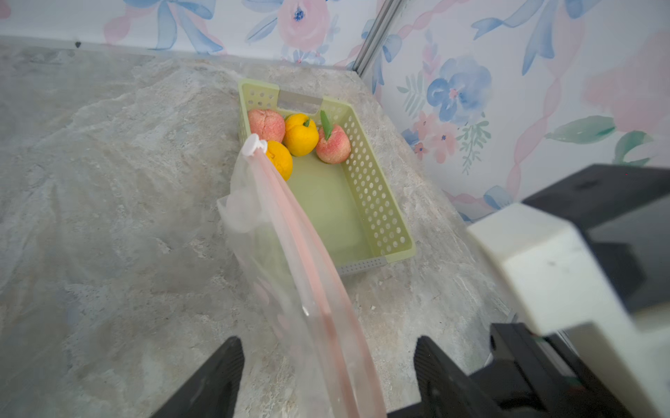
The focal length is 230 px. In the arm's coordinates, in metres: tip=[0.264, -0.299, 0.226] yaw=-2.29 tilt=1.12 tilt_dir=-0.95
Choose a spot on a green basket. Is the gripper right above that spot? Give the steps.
Green basket: pixel (377, 203)
Where the gripper would land: (248, 369)
Offset right in the picture ≈ 0.164 m
Offset up in the picture ≈ 0.224 m
Picture right, in the arm's axes = (cos(yaw), sin(yaw)) = (cos(-2.29), sin(-2.29)) = (-0.659, -0.752)
Picture up, in the arm's axes = (-sin(yaw), cos(yaw)) = (0.752, -0.659)
Move = offset right · picture right + offset up · picture up = 0.164 · (-0.659, -0.752) + 0.224 · (0.752, -0.659) = (0.060, -0.271) m
Goal = tip + move = (0.264, -0.299) + (0.060, -0.271) = (0.324, -0.570) m
Length of the move = √(0.060² + (-0.271)²) = 0.278 m
Lined up (within 0.02 m)? 0.278 ≥ 0.02, so no
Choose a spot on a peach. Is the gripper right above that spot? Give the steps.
Peach: pixel (334, 144)
Where the gripper would land: (248, 369)
Offset right in the picture ≈ 0.081 m
Offset up in the picture ≈ 0.318 m
Picture right, in the arm's axes = (cos(yaw), sin(yaw)) = (cos(-2.29), sin(-2.29)) = (-0.659, -0.752)
Picture up, in the arm's axes = (-sin(yaw), cos(yaw)) = (0.752, -0.659)
Move = offset right · picture right + offset up · picture up = 0.081 · (-0.659, -0.752) + 0.318 · (0.752, -0.659) = (0.186, -0.270) m
Goal = tip + move = (0.264, -0.299) + (0.186, -0.270) = (0.450, -0.569) m
Length of the move = √(0.186² + (-0.270)²) = 0.328 m
Lined up (within 0.02 m)? 0.328 ≥ 0.02, so no
